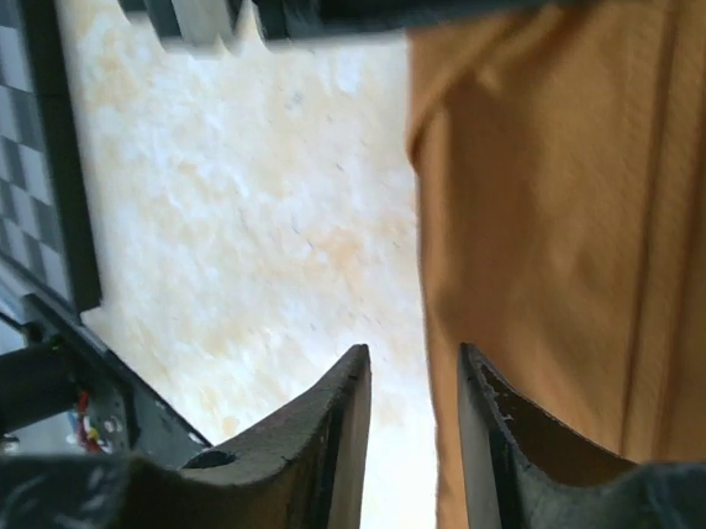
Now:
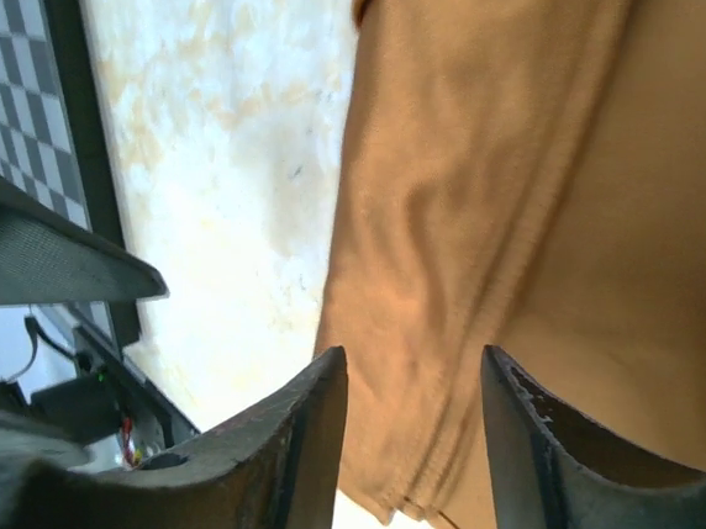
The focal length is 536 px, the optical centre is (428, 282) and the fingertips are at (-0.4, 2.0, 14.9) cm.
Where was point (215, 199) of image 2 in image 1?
[197, 138]
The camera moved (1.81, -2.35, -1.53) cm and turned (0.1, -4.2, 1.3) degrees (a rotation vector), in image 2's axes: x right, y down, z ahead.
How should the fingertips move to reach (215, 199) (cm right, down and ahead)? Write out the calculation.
Same point in image 1: (197, 138)
Lens distortion: small
With the camera's turn undone = (197, 138) rotated by (-0.1, 4.2, -1.3) degrees = (239, 148)
Disparity in y = 148 - 199 = -51 px
Pixels from centre = 148 - 282 = -134 px
Depth = (focal length * move down - pixels from centre * move ahead) / disparity = (536 * (-2.35) - (-134) * (-1.53)) / (-51) = (-1259.6 - 205.02) / (-51) = -1464.62 / (-51) = 28.7 cm
Right of the camera ≈ -11.5 cm
Down from the camera ≈ -4.5 cm
From the fingertips = (right, down, depth) - fingertips = (-11.5, -4.5, 28.7) - (-0.4, 2.0, 14.9) = (-11.1, -6.5, 13.8) cm
Is that point where the fingertips would close? no
